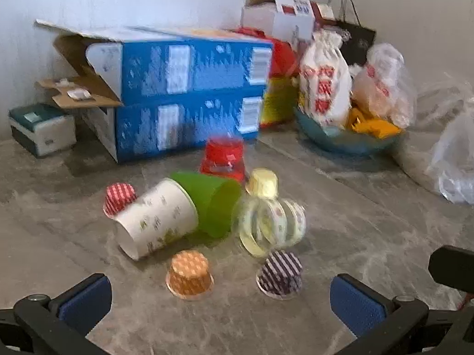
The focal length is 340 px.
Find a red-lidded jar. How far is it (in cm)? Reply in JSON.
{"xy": [224, 152], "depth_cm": 48.5}
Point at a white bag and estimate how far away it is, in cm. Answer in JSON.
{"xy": [445, 152], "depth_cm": 55.9}
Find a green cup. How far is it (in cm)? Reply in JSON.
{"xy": [214, 195], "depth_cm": 38.1}
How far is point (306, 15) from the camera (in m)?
0.807
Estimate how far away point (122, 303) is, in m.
0.313
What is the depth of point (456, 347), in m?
0.061
